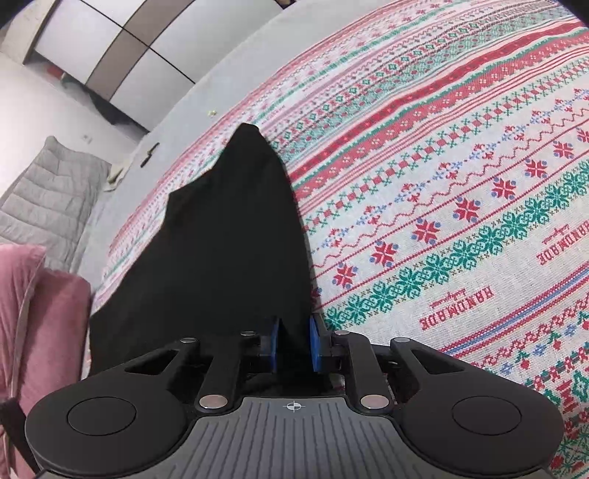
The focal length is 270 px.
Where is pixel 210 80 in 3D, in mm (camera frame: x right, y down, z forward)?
(-308, -645, 837)

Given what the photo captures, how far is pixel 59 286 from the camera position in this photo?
1.708 feet

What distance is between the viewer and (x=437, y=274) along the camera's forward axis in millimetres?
142

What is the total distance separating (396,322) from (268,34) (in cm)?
94.1

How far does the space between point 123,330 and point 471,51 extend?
526 millimetres

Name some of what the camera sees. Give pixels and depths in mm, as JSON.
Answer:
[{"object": "patterned blanket", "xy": [459, 192], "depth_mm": 149}, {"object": "pants", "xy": [221, 251], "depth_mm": 246}]

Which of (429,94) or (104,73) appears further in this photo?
(104,73)

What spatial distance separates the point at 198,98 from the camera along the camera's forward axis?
2.558ft

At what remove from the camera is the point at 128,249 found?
52.8 cm

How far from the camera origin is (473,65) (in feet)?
0.57

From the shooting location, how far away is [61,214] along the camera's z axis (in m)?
1.06

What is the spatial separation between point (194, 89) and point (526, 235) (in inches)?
49.84

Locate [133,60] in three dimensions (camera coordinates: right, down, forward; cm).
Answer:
(-114.6, -138.8, 135.0)

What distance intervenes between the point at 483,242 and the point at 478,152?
0.220ft

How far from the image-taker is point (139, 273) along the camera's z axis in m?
0.36

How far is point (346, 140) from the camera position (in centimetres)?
23.5

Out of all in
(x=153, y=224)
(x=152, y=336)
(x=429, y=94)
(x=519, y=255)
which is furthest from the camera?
(x=153, y=224)
